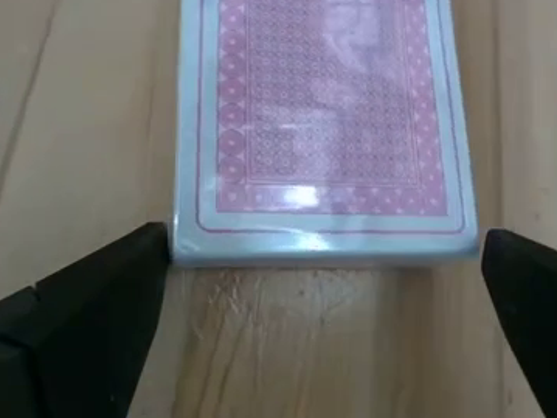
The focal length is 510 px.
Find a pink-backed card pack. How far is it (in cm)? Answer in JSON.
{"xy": [323, 181], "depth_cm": 10.3}
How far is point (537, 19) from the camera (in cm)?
15.4
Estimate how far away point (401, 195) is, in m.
0.106
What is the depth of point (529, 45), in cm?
15.0
